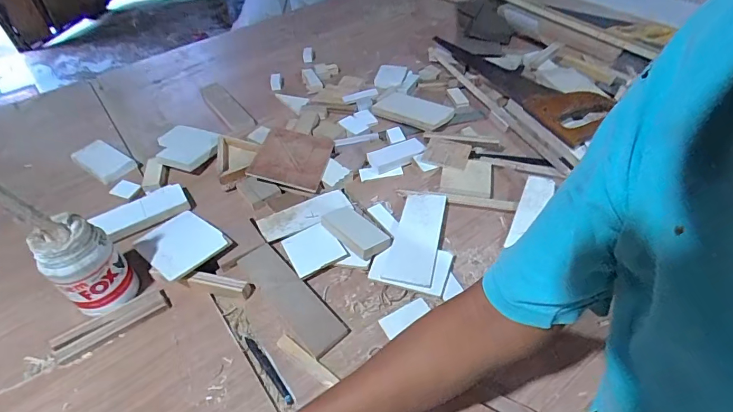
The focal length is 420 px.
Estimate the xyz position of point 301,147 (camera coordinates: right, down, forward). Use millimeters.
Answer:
(-116, -105, 756)

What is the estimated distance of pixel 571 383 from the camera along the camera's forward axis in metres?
0.476

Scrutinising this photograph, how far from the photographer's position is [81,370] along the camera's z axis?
524mm

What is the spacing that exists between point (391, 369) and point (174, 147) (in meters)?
0.637

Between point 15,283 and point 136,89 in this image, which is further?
point 136,89

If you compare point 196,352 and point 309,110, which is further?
point 309,110

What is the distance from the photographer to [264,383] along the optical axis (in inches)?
19.77

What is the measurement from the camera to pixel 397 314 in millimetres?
548

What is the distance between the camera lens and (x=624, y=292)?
253 mm

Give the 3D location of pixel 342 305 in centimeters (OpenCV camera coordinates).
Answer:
(-3.2, 13.2, 56.4)

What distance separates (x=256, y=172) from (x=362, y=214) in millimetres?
192

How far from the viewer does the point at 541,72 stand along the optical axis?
874 mm

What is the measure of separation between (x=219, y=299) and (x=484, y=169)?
46.5cm

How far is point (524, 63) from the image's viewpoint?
0.917 meters

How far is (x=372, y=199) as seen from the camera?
0.697 meters

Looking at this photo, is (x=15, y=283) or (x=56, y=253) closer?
(x=56, y=253)

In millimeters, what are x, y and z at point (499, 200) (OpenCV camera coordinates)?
(212, -9, 674)

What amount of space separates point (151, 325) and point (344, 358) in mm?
264

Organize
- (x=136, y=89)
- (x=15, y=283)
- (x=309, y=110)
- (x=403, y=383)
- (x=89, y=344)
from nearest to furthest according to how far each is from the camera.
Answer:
(x=403, y=383) < (x=89, y=344) < (x=15, y=283) < (x=309, y=110) < (x=136, y=89)

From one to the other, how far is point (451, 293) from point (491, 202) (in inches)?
7.37

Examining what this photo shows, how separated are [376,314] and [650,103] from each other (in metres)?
0.403

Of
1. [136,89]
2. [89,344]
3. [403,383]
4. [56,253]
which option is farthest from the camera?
[136,89]

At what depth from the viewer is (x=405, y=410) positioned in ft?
1.121
